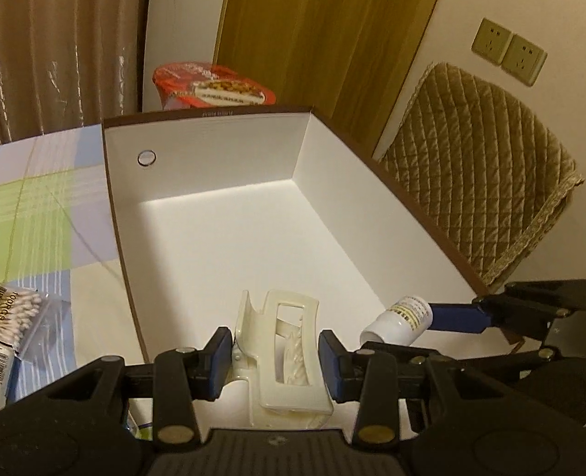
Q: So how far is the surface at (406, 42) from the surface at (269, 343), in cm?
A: 80.7 cm
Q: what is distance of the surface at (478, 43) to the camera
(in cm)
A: 58.6 cm
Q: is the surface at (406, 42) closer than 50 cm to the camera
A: No
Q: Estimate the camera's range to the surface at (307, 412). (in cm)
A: 12.5 cm
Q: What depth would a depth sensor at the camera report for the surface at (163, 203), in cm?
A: 38.0 cm
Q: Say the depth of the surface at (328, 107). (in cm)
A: 74.4 cm
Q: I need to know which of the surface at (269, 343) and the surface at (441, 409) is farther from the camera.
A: The surface at (269, 343)
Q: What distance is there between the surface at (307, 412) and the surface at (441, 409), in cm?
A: 7.1 cm
